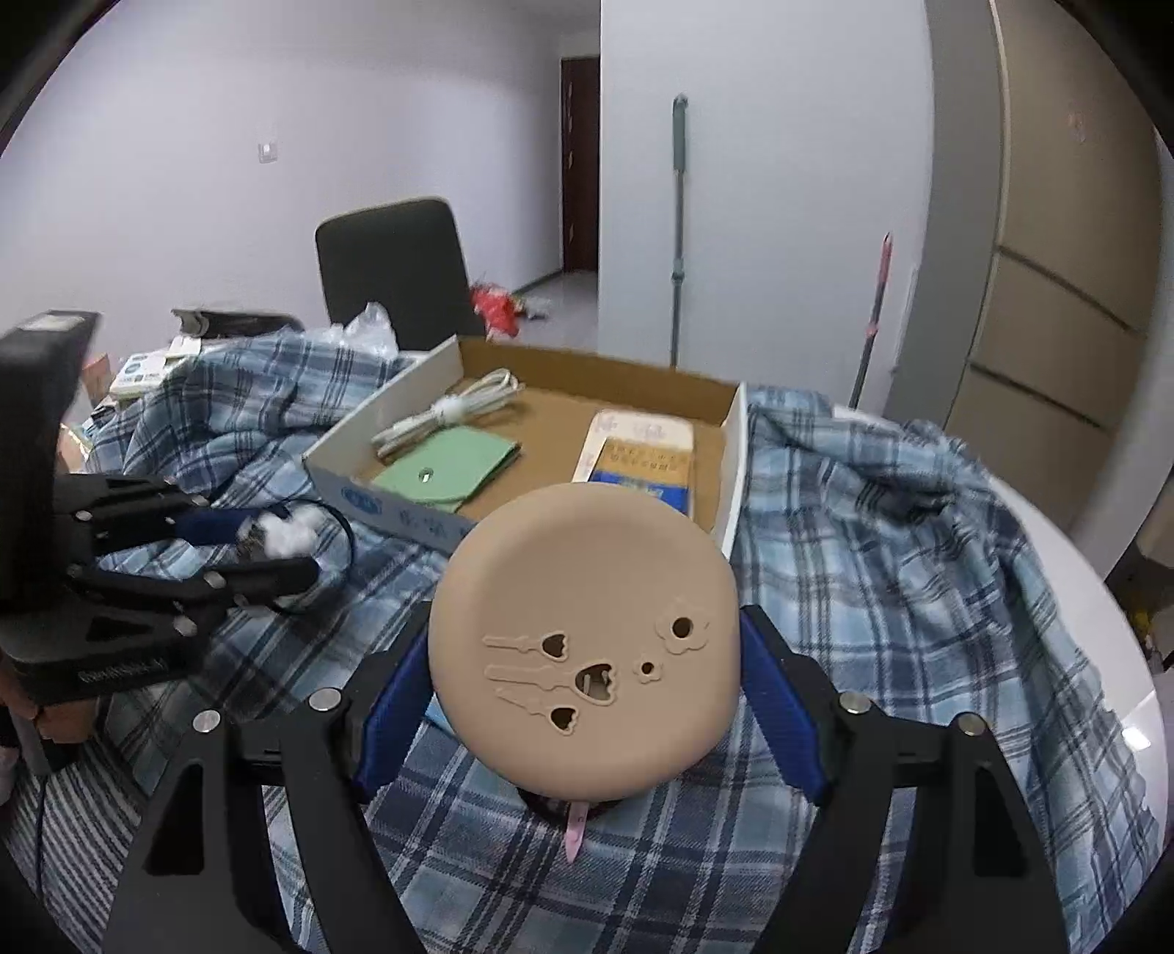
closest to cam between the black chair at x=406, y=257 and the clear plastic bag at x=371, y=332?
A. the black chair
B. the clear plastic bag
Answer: B. the clear plastic bag
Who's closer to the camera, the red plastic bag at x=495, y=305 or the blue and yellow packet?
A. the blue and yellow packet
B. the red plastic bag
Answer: A. the blue and yellow packet
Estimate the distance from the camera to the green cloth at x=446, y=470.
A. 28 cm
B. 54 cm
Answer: A. 28 cm
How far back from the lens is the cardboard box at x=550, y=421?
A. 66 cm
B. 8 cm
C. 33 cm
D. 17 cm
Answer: C. 33 cm
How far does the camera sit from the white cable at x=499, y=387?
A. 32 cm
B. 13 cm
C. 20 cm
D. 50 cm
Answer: A. 32 cm
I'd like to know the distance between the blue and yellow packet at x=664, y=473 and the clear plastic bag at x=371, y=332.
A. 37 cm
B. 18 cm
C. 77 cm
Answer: A. 37 cm
